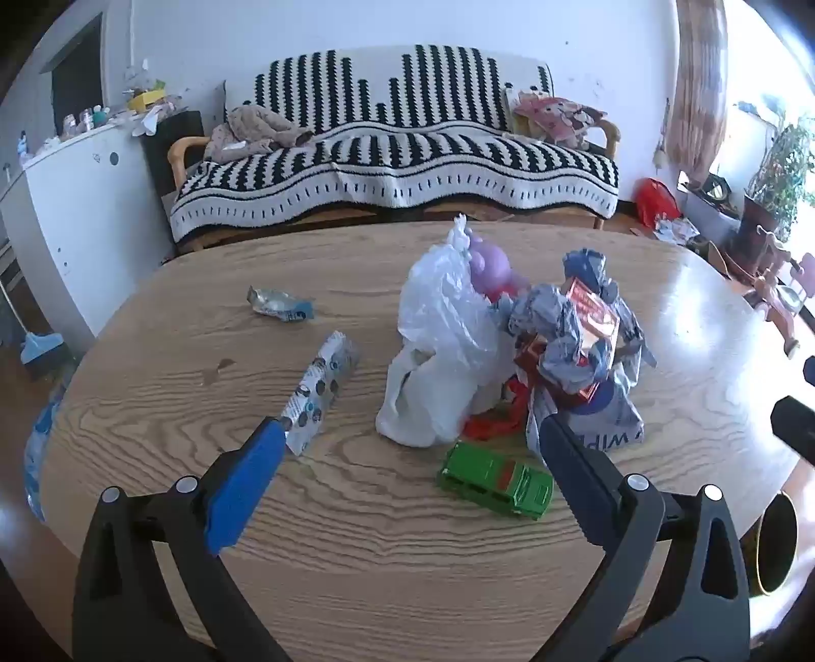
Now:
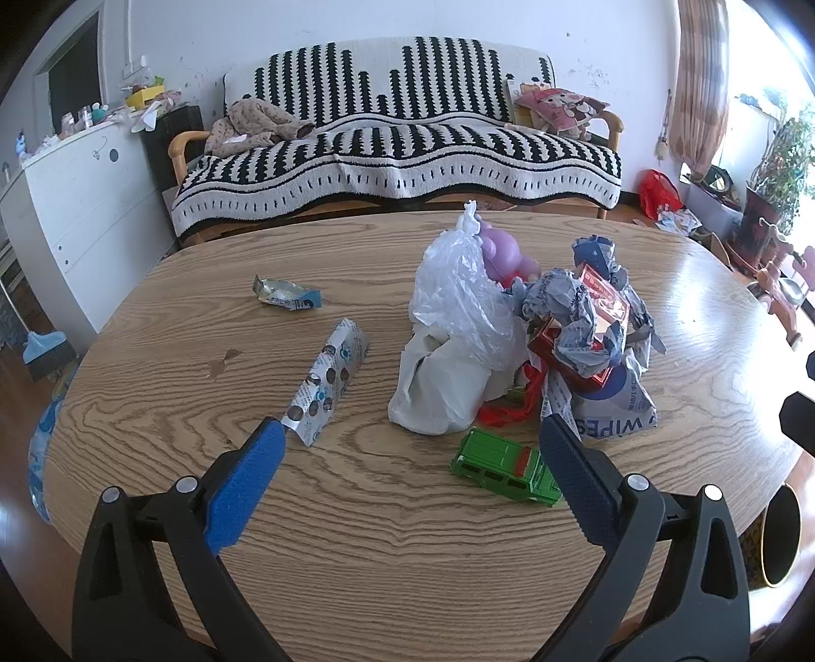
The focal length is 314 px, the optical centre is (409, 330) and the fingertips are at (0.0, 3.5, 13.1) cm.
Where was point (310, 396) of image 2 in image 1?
[299, 407]
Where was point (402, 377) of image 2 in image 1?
[389, 390]
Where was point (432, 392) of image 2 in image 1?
[418, 405]
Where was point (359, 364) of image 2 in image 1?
[349, 376]
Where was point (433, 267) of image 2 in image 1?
[418, 284]
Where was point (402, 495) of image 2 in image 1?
[387, 506]
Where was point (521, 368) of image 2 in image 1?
[507, 383]
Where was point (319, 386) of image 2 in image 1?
[308, 397]
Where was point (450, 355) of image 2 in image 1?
[435, 369]
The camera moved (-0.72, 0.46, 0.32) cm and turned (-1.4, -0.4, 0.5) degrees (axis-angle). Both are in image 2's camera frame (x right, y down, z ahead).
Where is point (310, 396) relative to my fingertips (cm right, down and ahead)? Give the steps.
Match in image 1: (299, 407)
Lens distortion: small
Corrected for the turn = (299, 407) rotated by (1.4, 0.4, -0.5) degrees = (303, 400)
Parallax in x = 303 − 310 = -7 px, too small to triangulate
Depth ≈ 20.8 cm
Right of the camera ≈ -6.9 cm
Down from the camera ≈ 4.6 cm
From the fingertips = (right, down, depth) − fingertips = (-6.9, 4.6, 20.8) − (0.0, 3.5, 13.1) = (-6.9, 1.1, 7.7) cm
Between the fingers? no
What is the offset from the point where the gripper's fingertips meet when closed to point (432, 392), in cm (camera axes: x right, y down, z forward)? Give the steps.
Match in image 1: (418, 405)
Lens distortion: small
Corrected for the turn = (418, 405) rotated by (1.4, 0.4, -0.5) degrees = (421, 397)
Parallax in x = 421 − 432 = -11 px
Pixels from centre = 421 − 409 = 12 px
Depth = (focal length × move right − pixels from centre × move ahead) ÷ parallax = (314 × (-0.72) − 12 × 0.32) ÷ (-11) = (-226.08 − 3.84) ÷ (-11) = -229.92 ÷ (-11) = 20.9 cm
Right of the camera = (x − centre x) × depth ÷ focal length = (432 − 409) × 20.9 ÷ 314 = 1.5 cm
Down from the camera = (y − centre y) × depth ÷ focal length = (392 − 330) × 20.9 ÷ 314 = 4.1 cm
From the fingertips = (right, down, depth) − fingertips = (1.5, 4.1, 20.9) − (0.0, 3.5, 13.1) = (1.5, 0.6, 7.8) cm
Between the fingers? no
